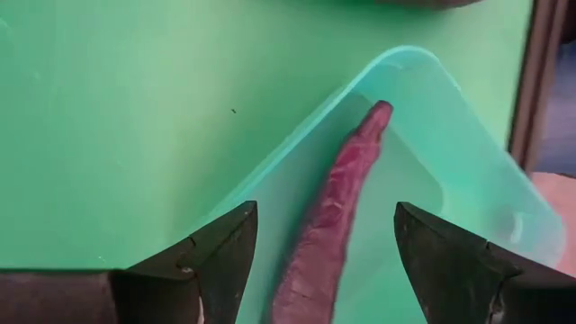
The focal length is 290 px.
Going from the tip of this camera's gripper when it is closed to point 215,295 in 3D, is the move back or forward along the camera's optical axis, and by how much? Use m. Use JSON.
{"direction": "back", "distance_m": 0.038}

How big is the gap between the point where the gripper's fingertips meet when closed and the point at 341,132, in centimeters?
8.5

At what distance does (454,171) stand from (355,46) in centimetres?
10.8

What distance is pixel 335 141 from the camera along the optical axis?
18.2 centimetres

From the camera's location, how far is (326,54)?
0.175 m

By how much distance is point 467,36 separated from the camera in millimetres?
187

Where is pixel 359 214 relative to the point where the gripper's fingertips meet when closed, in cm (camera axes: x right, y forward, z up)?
(3.6, 8.7, -1.4)

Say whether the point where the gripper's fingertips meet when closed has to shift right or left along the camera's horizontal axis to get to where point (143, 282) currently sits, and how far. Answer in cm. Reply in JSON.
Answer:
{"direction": "left", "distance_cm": 3.2}

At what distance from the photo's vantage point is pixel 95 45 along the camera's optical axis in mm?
156

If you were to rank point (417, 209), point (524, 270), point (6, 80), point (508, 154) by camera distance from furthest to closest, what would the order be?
point (508, 154), point (6, 80), point (417, 209), point (524, 270)

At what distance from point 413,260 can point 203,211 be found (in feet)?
0.442

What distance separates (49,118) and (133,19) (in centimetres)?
7.2

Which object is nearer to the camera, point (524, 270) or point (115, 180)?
point (524, 270)

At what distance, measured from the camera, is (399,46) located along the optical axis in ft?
0.594

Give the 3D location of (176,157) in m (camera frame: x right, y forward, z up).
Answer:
(-0.068, 0.173, 0.004)

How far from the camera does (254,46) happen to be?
0.552ft

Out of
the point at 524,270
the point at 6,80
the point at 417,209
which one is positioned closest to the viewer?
the point at 524,270

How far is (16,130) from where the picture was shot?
0.158m

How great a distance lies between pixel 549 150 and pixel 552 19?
0.297 feet

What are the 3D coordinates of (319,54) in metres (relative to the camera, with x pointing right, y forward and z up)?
(0.017, 0.175, 0.066)

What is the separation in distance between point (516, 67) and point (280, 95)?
0.537 feet

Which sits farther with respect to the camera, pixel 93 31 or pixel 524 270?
pixel 93 31

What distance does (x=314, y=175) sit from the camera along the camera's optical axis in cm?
18.5

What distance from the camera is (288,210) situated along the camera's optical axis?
7.33 inches

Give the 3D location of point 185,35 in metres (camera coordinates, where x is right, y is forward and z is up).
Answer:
(-0.059, 0.162, 0.072)

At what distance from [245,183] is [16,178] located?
0.128m
